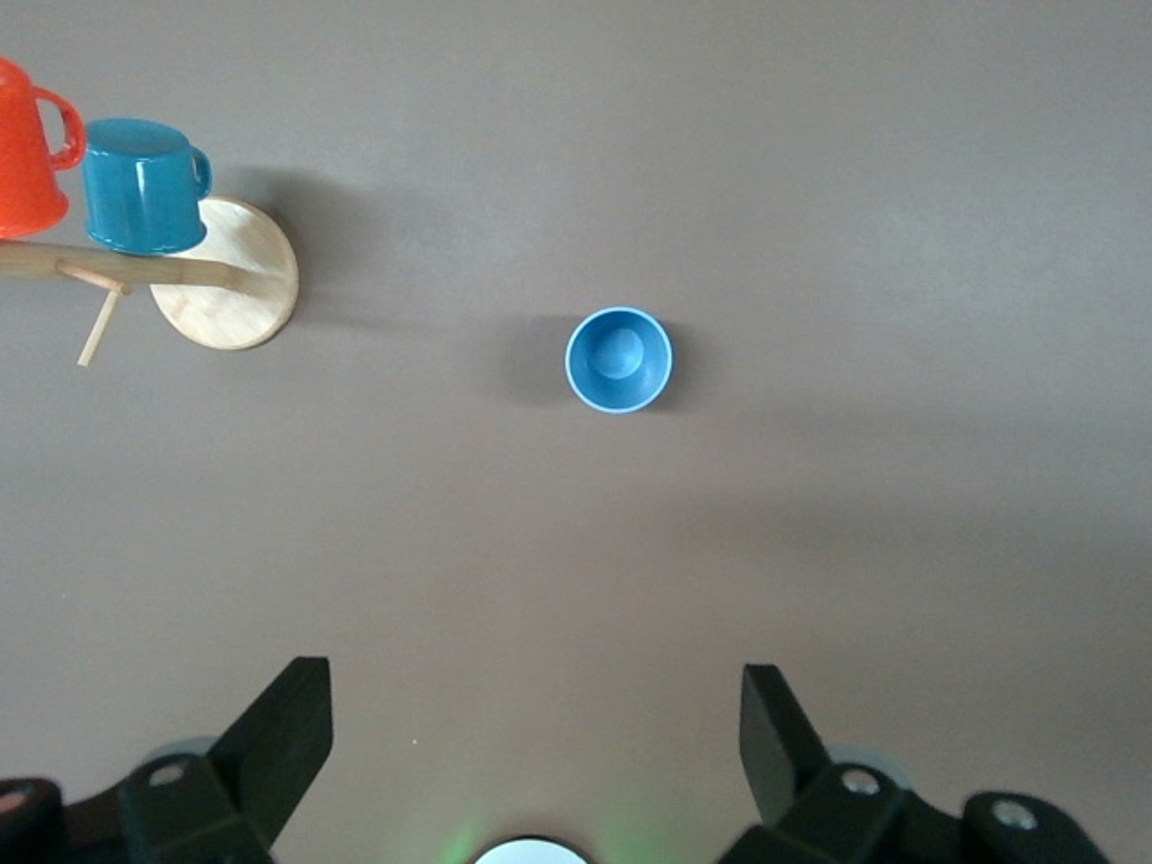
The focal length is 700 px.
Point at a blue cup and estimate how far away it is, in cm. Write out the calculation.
Position in the image: (146, 179)
Endpoints: (146, 121), (146, 254)
Size in pixels = 254 - 121 = 133 px
True size ~ 9.0 cm
Distance = focal length * true size / size in pixels = 700 * 9.0 / 133 = 47.4 cm
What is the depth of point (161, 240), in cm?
46.0
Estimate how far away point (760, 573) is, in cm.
64.3
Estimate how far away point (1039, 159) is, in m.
0.58
